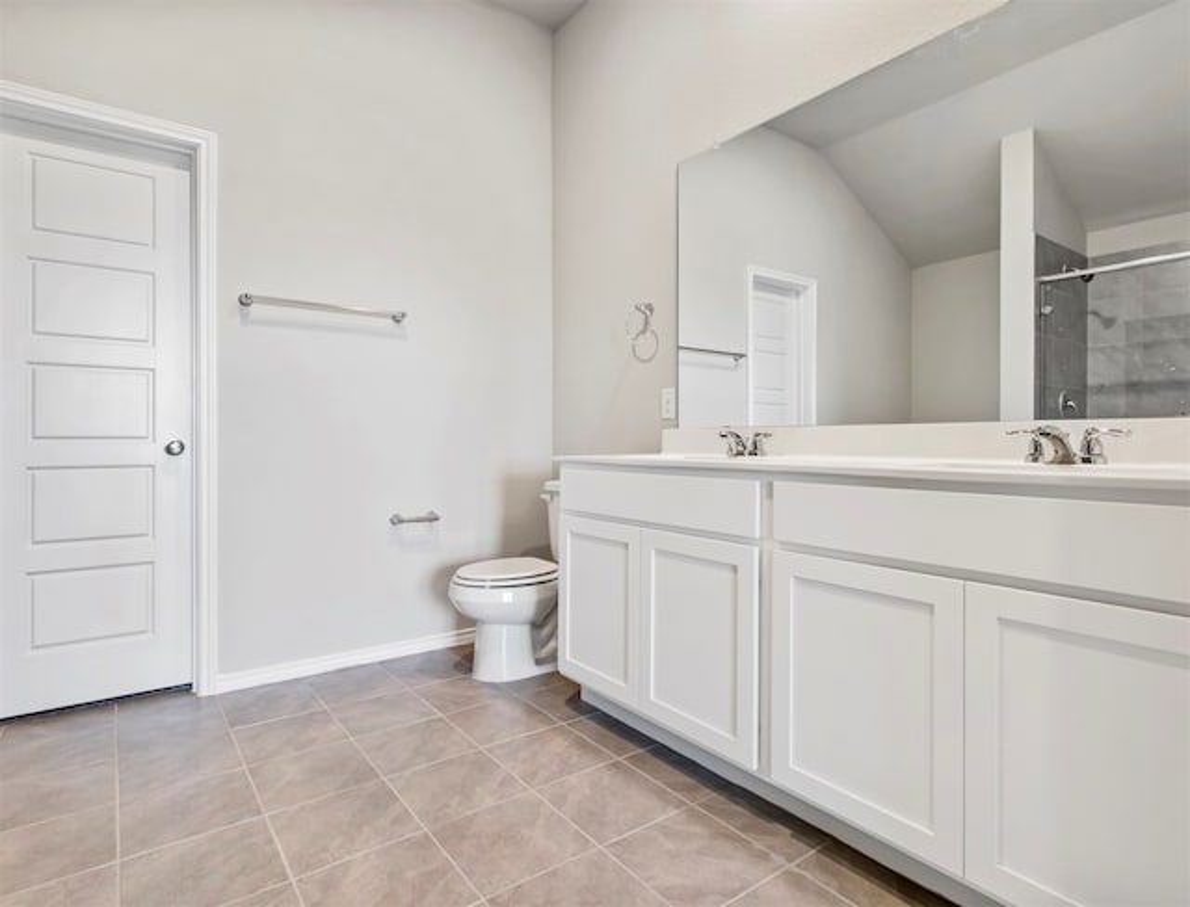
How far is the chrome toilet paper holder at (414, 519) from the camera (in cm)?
271.7
